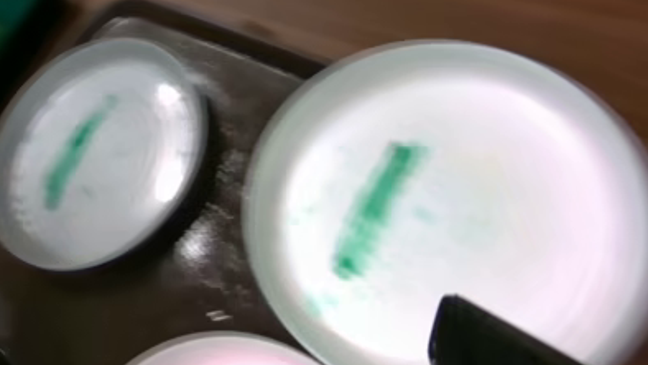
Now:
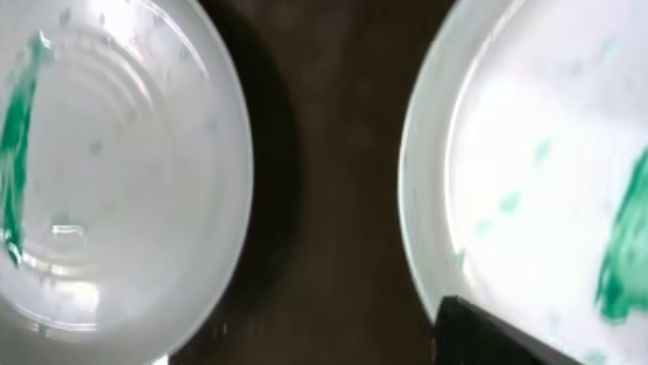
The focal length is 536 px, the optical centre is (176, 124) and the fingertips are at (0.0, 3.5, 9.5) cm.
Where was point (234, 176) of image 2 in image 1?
[182, 179]
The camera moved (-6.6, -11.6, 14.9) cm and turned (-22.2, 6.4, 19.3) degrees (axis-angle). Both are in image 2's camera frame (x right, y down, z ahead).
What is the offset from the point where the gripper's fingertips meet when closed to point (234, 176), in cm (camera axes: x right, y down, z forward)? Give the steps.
Same point in image 1: (182, 179)
Lens distortion: small
With the camera's turn undone = (182, 179) rotated by (22.2, -6.4, -19.3) degrees = (104, -24)
Parallax in y = -24 - 176 = -200 px
Pixels from centre = -24 - 124 = -148 px
Depth = (focal length * move down - pixels from centre * move ahead) / parallax = (536 * (-11.6) - (-148) * 14.9) / (-200) = (-6217.6 - (-2205.2)) / (-200) = -4012.4 / (-200) = 20.1 cm
Right of the camera = (x - centre x) * depth / focal length = (234 - 176) * 20.1 / 536 = 2.2 cm
Down from the camera = (y - centre y) * depth / focal length = (176 - 124) * 20.1 / 536 = 2.0 cm
From the fingertips = (right, down, depth) - fingertips = (2.2, 2.0, 20.1) - (0.0, 3.5, 9.5) = (2.2, -1.5, 10.6) cm
Would the fingertips close on that exact spot? no
